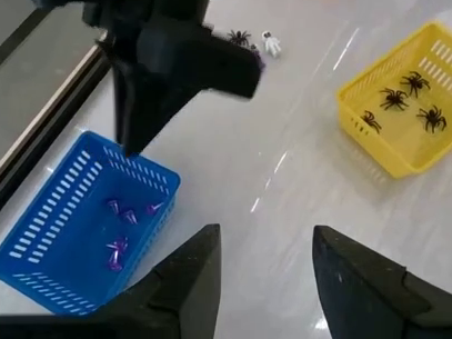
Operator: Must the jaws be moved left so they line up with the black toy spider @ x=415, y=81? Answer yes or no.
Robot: No.
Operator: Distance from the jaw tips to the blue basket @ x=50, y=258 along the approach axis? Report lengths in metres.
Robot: 0.213 m ahead.
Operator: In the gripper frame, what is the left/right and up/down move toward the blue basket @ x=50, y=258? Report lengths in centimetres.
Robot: Move 19.7 cm to the left and 14.3 cm down.
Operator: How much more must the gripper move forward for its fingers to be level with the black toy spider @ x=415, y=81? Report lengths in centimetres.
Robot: About 33.4 cm.
